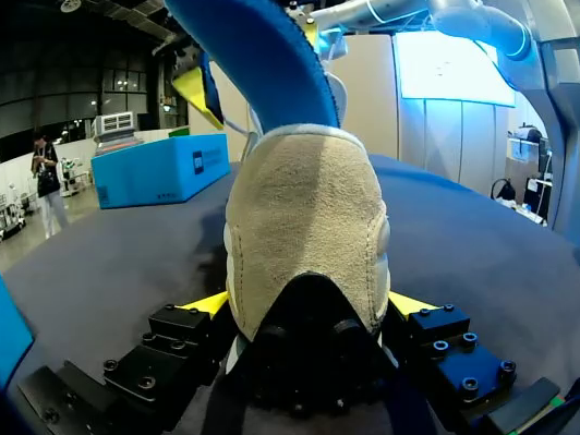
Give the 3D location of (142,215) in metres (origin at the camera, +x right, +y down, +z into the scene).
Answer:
(-0.305, -0.001, 0.405)

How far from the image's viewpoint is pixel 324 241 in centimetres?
7.4

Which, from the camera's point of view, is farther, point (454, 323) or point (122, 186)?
point (122, 186)

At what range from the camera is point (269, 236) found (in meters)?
0.08

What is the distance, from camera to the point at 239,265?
0.08 meters

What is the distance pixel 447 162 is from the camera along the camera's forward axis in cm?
203.0

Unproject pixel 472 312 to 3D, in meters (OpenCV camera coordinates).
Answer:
(0.133, 0.074, 0.121)

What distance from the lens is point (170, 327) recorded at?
6.8 centimetres

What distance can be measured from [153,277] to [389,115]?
2283mm

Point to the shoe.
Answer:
(307, 222)

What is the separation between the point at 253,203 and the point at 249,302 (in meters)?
0.04

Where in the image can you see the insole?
(252, 49)

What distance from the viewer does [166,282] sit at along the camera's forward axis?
19.8 cm

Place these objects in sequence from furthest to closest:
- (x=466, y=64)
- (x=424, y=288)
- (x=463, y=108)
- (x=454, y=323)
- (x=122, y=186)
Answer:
(x=463, y=108)
(x=466, y=64)
(x=122, y=186)
(x=424, y=288)
(x=454, y=323)

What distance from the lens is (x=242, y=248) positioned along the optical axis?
8.0 centimetres

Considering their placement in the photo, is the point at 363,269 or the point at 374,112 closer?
the point at 363,269

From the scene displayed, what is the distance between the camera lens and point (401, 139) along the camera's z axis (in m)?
1.98

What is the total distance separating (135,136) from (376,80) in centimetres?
316.2

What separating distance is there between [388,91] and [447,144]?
34.49 inches
